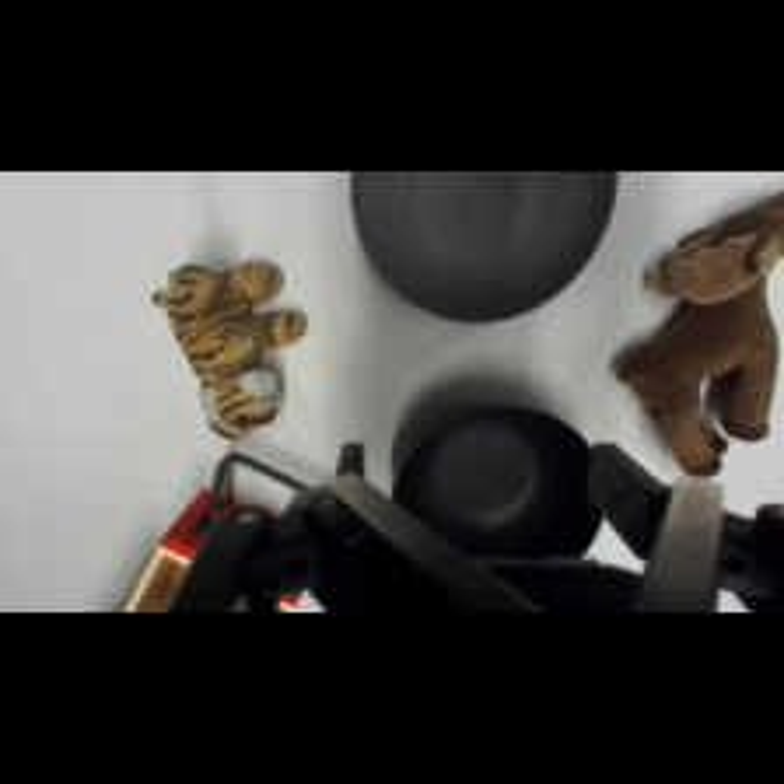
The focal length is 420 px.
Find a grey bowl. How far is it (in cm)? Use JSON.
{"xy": [484, 236], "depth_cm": 34.1}
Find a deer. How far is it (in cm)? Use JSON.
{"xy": [719, 334], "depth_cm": 31.6}
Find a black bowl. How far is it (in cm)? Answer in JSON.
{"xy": [495, 481], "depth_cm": 39.5}
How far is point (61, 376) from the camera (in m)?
0.38
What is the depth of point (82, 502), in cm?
41.6
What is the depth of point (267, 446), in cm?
39.9
